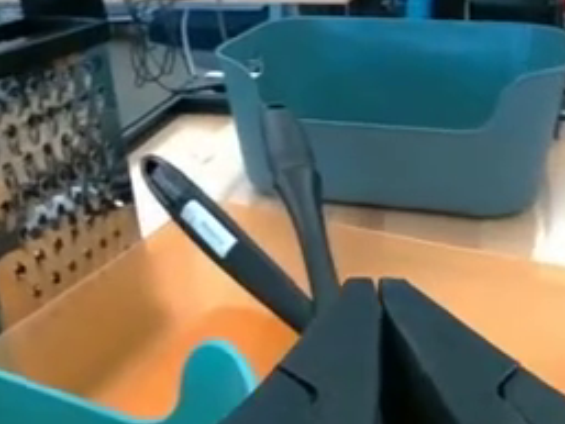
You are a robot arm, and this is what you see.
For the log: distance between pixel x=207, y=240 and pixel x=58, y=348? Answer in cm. 9.2
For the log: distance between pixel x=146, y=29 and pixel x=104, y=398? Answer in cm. 209.9
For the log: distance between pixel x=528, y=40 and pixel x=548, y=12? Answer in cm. 4.9
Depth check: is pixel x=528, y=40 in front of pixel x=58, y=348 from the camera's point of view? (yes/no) no
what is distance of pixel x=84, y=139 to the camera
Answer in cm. 36.3
